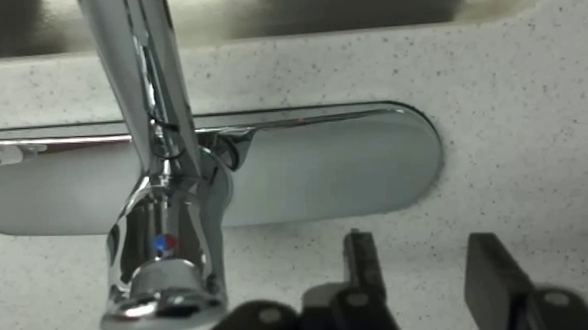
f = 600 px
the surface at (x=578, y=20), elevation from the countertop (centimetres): 0
